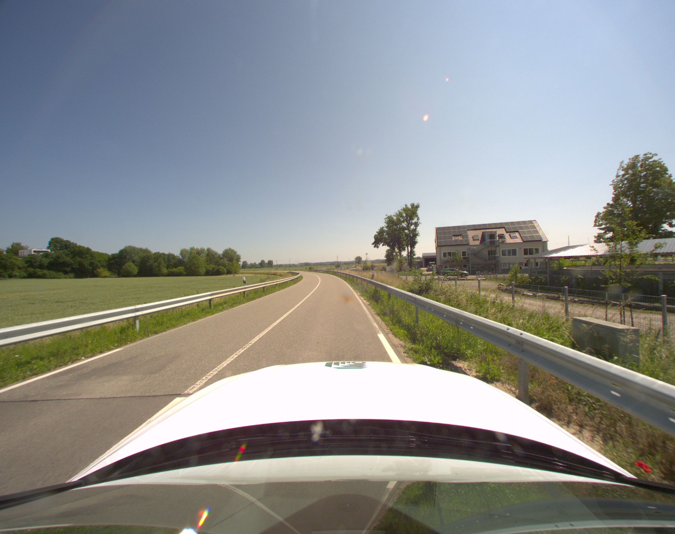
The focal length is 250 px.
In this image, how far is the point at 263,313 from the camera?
9491 millimetres

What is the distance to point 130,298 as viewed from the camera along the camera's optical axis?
2659 centimetres

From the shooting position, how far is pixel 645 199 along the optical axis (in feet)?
95.0

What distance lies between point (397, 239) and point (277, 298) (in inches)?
2440

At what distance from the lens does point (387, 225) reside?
6784cm

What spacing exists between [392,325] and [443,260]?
162ft

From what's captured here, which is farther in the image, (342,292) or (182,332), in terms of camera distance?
(342,292)

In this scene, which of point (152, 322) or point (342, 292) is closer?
point (152, 322)

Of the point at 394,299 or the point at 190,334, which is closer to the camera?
the point at 190,334

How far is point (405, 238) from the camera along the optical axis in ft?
221

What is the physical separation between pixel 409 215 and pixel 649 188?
36.8m

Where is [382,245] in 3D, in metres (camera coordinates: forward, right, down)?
(77.47, 12.30, -5.97)

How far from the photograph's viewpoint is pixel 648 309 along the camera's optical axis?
12.9m

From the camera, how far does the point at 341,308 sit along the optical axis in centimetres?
990

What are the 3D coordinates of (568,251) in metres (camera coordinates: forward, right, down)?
(19.35, 17.37, -1.04)

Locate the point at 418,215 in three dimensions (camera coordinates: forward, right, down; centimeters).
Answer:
(6343, 1904, -1232)

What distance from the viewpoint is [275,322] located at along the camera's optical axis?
764 cm

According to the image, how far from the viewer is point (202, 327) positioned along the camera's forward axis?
24.6 ft

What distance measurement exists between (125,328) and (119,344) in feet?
8.10

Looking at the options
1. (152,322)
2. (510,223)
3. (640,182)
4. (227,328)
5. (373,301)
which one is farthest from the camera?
(510,223)

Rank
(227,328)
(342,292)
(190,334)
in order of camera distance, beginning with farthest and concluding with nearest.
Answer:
(342,292) > (227,328) > (190,334)

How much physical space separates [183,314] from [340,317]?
6.98 metres

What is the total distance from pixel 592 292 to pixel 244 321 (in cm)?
2236
